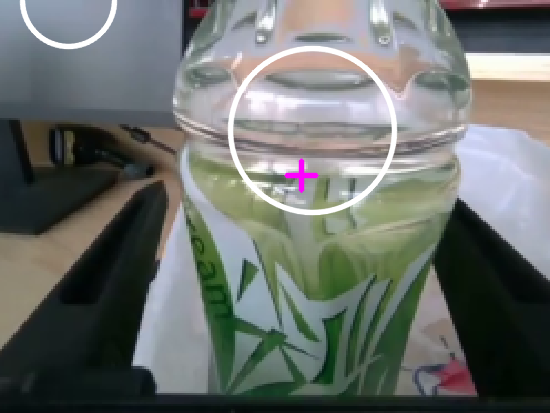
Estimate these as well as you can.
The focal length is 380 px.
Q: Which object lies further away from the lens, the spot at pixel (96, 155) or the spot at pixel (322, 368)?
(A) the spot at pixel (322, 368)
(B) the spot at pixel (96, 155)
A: (B) the spot at pixel (96, 155)
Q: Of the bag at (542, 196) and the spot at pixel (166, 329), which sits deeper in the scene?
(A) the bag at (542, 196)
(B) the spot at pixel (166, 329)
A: (A) the bag at (542, 196)
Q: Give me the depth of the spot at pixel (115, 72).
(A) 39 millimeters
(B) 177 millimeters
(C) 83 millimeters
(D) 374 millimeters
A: (D) 374 millimeters
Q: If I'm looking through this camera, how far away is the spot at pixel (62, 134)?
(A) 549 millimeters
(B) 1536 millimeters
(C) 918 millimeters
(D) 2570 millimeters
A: (A) 549 millimeters
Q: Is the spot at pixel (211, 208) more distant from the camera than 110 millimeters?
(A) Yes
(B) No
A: (B) No
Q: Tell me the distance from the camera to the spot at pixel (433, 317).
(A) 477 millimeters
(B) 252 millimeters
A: (B) 252 millimeters
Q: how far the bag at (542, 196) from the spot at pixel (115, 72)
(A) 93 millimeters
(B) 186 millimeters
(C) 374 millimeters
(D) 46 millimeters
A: (C) 374 millimeters
